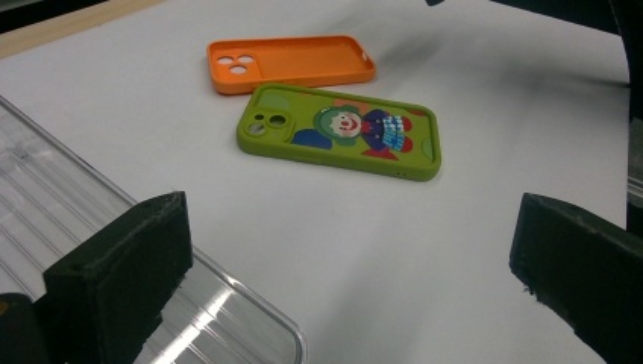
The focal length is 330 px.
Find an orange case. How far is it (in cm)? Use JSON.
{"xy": [291, 62], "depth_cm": 32.3}
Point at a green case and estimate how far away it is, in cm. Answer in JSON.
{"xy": [338, 131], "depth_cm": 24.9}
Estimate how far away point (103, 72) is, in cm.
29.3
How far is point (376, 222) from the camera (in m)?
0.212
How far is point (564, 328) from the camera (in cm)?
17.9
